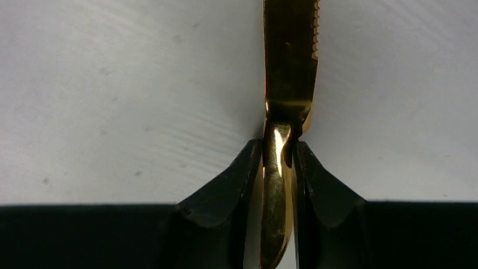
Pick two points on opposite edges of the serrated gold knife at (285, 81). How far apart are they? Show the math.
Physical size ~ 1.7 cm
Edges: (265, 81), (314, 82)
Apparent size = sqrt((314 - 265)**2 + (82 - 81)**2) = 49 px
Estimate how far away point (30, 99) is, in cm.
12.7
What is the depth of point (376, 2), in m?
0.119
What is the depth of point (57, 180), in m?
0.150
